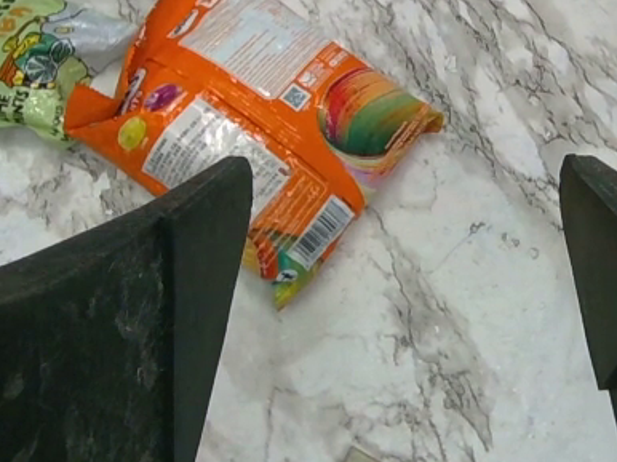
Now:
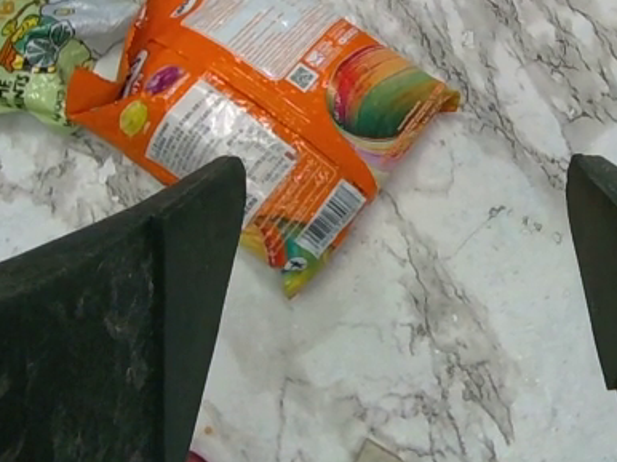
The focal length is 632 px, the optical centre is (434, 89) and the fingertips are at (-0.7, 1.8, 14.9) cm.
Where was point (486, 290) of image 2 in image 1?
[467, 302]
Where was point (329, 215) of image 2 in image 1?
[319, 228]
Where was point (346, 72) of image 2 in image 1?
[336, 93]
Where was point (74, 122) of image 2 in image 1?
[71, 137]
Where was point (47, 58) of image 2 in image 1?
[46, 74]
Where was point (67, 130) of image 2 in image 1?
[64, 144]
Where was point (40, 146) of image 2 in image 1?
[36, 160]
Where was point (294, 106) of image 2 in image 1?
[288, 124]
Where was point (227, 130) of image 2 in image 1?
[223, 146]
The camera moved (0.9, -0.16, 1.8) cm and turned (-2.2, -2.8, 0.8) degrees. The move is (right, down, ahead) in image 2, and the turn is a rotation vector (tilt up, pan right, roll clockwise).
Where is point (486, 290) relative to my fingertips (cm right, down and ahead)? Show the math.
In image 1: (467, 302)
Lens distortion: small, but there's too little parallax to triangulate reliably
Estimated depth ≈ 32.0 cm
Right of the camera = (x − centre x) × depth / focal length = (486 − 434) × 32.0 / 632 = 2.6 cm
Down from the camera = (y − centre y) × depth / focal length = (290 − 89) × 32.0 / 632 = 10.2 cm
From the fingertips = (right, down, depth) − fingertips = (2.6, 10.2, 32.0) − (-0.7, 1.8, 14.9) = (3.3, 8.4, 17.1) cm
Between the fingers? no
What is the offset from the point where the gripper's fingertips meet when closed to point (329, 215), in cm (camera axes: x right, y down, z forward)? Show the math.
In image 1: (319, 228)
Lens distortion: small
Corrected for the turn = (319, 228) rotated by (2.2, 2.8, -0.8) degrees = (353, 203)
Disparity in x = 353 − 329 = 24 px
Pixels from centre = 353 − 434 = -81 px
Depth = (focal length × move right − pixels from centre × move ahead) / disparity = (632 × 0.9 − (-81) × 1.8) / 24 = (568.8 − (-145.8)) / 24 = 714.6 / 24 = 29.8 cm
Right of the camera = (x − centre x) × depth / focal length = (329 − 434) × 29.8 / 632 = -5.0 cm
Down from the camera = (y − centre y) × depth / focal length = (215 − 89) × 29.8 / 632 = 5.9 cm
From the fingertips = (right, down, depth) − fingertips = (-5.0, 5.9, 29.8) − (-0.7, 1.8, 14.9) = (-4.3, 4.1, 14.9) cm
Between the fingers? no
